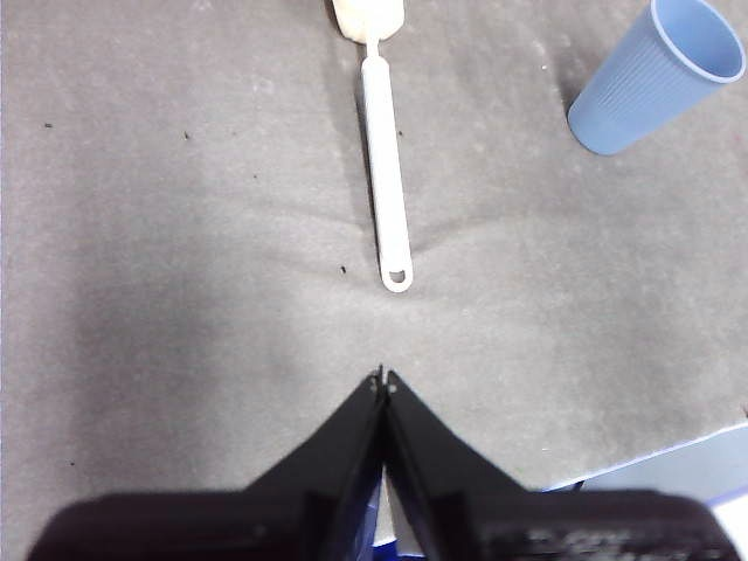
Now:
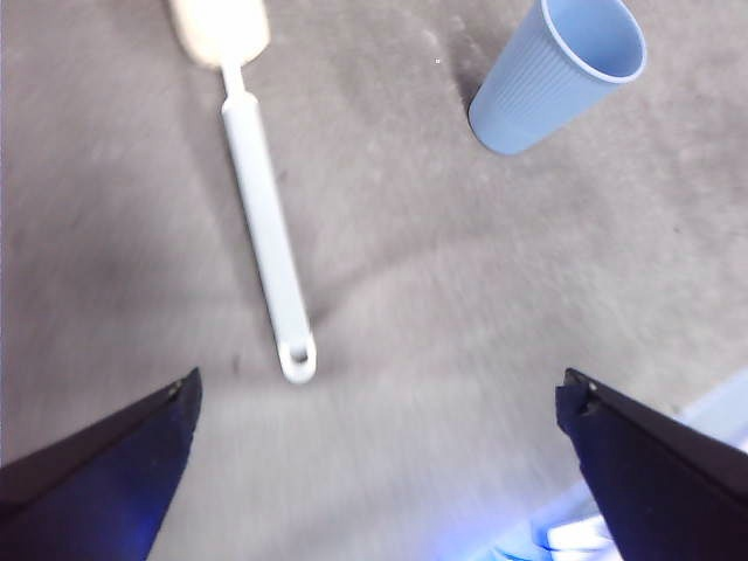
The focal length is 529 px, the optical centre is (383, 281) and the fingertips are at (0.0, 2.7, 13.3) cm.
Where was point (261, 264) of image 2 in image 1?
[376, 194]
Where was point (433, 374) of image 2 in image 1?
[512, 320]
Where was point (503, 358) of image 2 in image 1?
[579, 323]
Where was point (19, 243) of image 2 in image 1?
[188, 140]
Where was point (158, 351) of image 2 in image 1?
[284, 243]
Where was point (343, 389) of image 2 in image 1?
[431, 311]
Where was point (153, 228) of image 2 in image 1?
[292, 151]
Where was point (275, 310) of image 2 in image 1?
[383, 232]
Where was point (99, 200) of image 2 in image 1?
[253, 122]
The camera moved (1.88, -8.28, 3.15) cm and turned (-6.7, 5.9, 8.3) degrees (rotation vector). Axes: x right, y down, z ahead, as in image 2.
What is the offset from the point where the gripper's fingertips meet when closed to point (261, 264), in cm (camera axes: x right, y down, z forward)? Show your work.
Same point in image 1: (376, 194)
Lens distortion: small
Corrected for the turn = (376, 194) rotated by (6.7, -5.9, -8.3) degrees = (303, 134)
Shift in y = 134 - 264 = -130 px
Pixels from centre = 134 - 281 = -147 px
Depth = (focal length · move down - pixels from centre · move ahead) / shift = (529 · (-8.28) - (-147) · 3.15) / (-130) = (-4380.12 - (-463.05)) / (-130) = -3917.07 / (-130) = 30.1 cm
Right of the camera = (x - centre x) · depth / focal length = (261 - 383) · 30.1 / 529 = -6.9 cm
Down from the camera = (y - centre y) · depth / focal length = (264 - 281) · 30.1 / 529 = -1.0 cm
Offset = (right, down, depth) - fingertips = (-6.9, -1.0, 30.1) - (0.0, 2.7, 13.3) = (-6.9, -3.7, 16.8) cm
Between the fingers? no
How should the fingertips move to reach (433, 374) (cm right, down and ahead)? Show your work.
Same point in image 1: (512, 320)
Lens distortion: small
Corrected for the turn = (512, 320) rotated by (6.7, -5.9, -8.3) degrees = (455, 243)
Shift in y = 243 - 374 = -131 px
Pixels from centre = 243 - 281 = -38 px
Depth = (focal length · move down - pixels from centre · move ahead) / shift = (529 · (-8.28) - (-38) · 3.15) / (-131) = (-4380.12 - (-119.7)) / (-131) = -4260.42 / (-131) = 32.5 cm
Right of the camera = (x - centre x) · depth / focal length = (433 - 383) · 32.5 / 529 = 3.1 cm
Down from the camera = (y - centre y) · depth / focal length = (374 - 281) · 32.5 / 529 = 5.7 cm
Offset = (right, down, depth) - fingertips = (3.1, 5.7, 32.5) - (0.0, 2.7, 13.3) = (3.1, 3.0, 19.2) cm
Between the fingers? no
